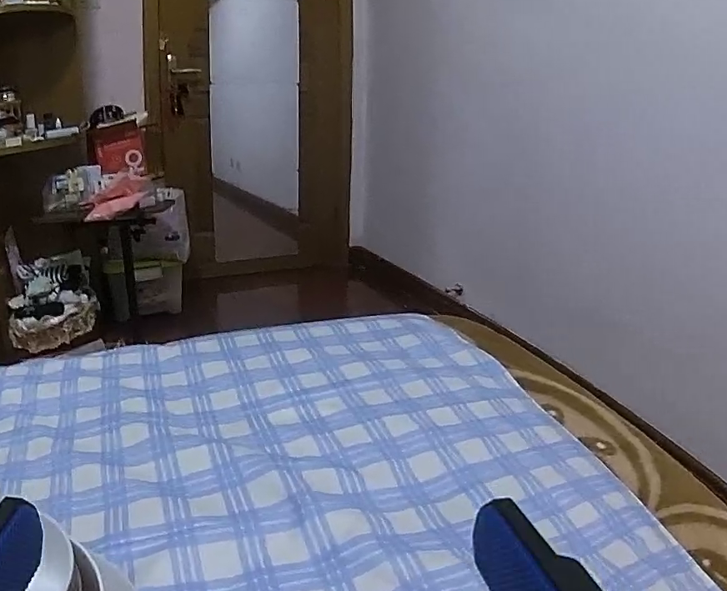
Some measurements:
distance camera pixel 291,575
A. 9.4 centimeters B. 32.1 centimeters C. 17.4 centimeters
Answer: B.
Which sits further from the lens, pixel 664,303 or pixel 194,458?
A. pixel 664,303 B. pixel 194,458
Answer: A.
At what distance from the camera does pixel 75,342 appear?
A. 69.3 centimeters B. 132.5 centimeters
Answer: B.
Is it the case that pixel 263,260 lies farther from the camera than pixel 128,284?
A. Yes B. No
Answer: A.
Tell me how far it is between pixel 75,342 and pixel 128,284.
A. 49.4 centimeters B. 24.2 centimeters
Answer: B.
